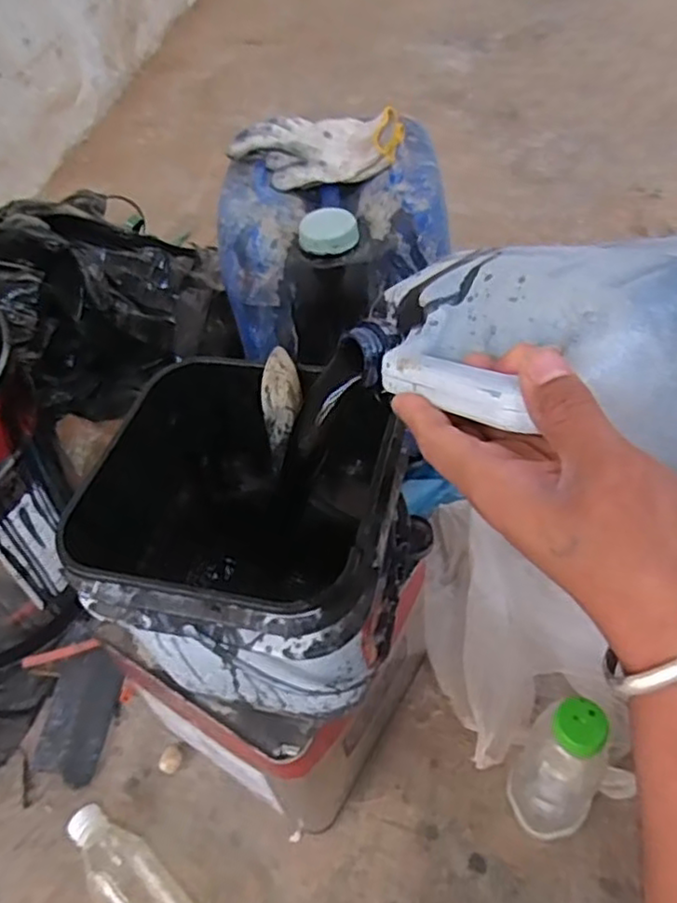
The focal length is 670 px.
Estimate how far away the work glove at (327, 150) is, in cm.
80.5
